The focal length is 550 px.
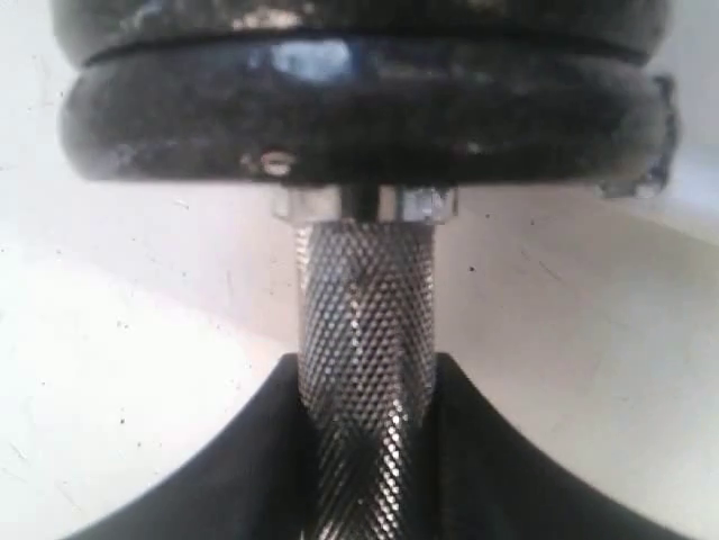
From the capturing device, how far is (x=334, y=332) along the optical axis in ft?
0.28

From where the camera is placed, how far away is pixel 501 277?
15.4cm

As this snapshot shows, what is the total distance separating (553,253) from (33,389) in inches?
6.26

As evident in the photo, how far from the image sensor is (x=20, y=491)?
0.564 ft

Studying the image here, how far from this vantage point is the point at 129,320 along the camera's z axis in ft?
0.54

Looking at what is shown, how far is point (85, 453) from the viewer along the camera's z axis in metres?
0.17

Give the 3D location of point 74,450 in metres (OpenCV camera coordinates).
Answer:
(-0.085, 0.062, 0.169)

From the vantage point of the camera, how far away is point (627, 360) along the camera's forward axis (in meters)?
0.15

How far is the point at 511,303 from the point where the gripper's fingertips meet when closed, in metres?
0.06

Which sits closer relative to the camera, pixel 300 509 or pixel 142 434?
pixel 300 509

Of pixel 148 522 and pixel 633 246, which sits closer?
pixel 148 522

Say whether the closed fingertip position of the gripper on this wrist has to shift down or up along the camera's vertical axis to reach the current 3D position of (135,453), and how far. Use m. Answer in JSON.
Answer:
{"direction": "down", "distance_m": 0.030}

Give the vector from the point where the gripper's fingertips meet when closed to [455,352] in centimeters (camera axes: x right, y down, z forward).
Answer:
(2.6, -0.1, 3.7)

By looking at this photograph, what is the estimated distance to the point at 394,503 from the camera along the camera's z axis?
0.09m

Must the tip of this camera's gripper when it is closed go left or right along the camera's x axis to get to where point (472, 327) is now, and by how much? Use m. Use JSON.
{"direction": "right", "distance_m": 0.031}

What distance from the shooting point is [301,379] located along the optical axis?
0.301 feet

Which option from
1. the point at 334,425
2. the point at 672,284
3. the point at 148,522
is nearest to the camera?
the point at 148,522

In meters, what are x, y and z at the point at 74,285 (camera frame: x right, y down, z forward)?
(-0.085, 0.012, 0.168)

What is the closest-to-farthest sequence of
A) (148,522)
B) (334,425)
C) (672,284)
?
(148,522), (334,425), (672,284)

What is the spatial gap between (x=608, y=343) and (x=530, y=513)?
101 millimetres

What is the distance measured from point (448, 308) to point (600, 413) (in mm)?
49

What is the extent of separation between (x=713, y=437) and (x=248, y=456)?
0.435 feet

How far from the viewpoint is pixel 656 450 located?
0.15 metres

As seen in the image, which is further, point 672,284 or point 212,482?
point 672,284

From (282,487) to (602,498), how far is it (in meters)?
0.04

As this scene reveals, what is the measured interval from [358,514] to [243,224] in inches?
3.72

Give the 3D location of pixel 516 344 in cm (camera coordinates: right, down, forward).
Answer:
(4.4, 2.8, 15.4)
